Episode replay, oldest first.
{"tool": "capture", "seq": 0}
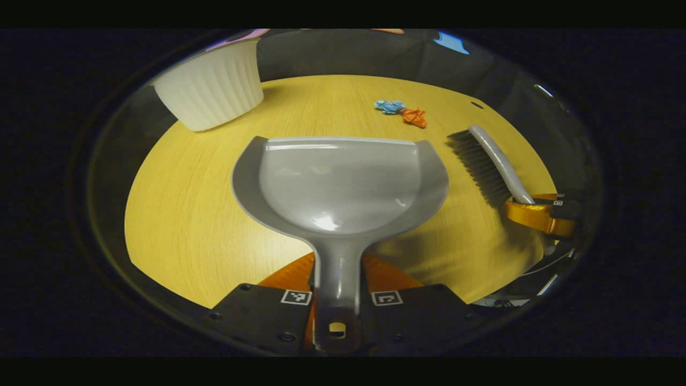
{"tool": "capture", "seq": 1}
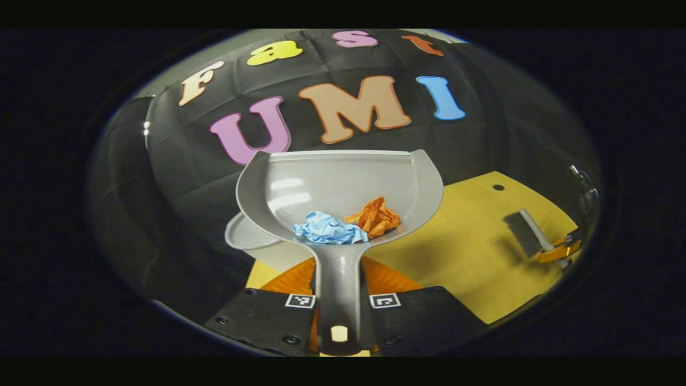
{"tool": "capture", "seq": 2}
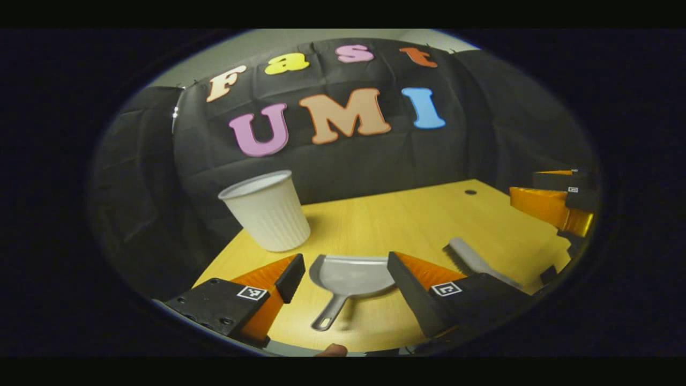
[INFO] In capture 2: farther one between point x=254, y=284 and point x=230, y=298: point x=254, y=284
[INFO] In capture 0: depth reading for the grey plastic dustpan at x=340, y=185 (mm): 178
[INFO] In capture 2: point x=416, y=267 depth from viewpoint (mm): 109
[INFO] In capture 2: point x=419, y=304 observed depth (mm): 68
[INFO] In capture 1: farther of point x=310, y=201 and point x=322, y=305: point x=310, y=201
